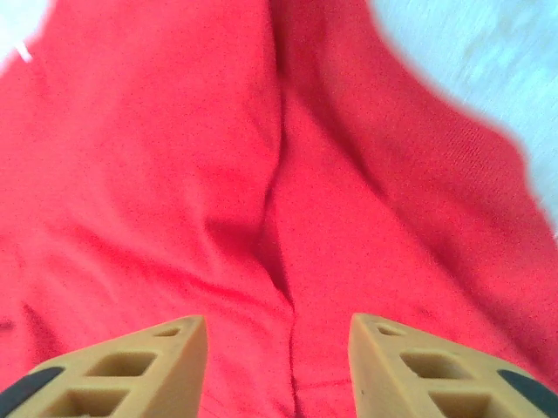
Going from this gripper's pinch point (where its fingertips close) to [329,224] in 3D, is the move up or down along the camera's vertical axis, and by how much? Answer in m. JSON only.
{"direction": "up", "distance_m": 0.026}

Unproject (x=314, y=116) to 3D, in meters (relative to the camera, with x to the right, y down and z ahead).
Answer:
(0.016, -0.038, 0.145)

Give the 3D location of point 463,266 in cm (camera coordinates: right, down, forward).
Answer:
(7.4, 2.4, 13.5)

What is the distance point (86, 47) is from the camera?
17.0cm

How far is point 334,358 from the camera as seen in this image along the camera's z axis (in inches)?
6.23

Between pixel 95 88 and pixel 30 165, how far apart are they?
0.262 feet

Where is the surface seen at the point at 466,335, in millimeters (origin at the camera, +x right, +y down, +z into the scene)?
(73, 50, 132)

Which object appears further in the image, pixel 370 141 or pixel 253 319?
pixel 253 319

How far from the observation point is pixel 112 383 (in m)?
0.060

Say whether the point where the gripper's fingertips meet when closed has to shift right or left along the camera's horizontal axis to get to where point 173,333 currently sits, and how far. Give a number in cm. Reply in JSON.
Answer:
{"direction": "left", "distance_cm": 2.5}

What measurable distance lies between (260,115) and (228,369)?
0.411 ft

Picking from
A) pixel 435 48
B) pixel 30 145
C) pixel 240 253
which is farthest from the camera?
pixel 30 145

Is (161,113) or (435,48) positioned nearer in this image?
(435,48)

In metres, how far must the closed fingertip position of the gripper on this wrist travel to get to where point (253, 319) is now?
0.072

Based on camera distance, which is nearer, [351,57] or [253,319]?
[351,57]

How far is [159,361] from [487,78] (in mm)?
139

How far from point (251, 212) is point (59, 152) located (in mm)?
123

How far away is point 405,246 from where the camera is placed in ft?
0.459

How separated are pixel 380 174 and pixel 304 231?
4.0cm

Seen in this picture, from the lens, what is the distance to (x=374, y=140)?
0.140m

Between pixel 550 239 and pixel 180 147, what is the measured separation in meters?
0.152

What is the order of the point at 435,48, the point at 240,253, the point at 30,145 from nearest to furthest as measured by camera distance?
the point at 435,48 < the point at 240,253 < the point at 30,145

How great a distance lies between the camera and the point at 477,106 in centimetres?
12.7

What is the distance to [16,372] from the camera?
23.6 centimetres

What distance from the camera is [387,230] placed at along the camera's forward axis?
14.2cm

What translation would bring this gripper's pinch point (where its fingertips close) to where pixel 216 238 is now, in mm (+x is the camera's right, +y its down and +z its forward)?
(-27, -20, 59)

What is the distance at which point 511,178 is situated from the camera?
12.4cm
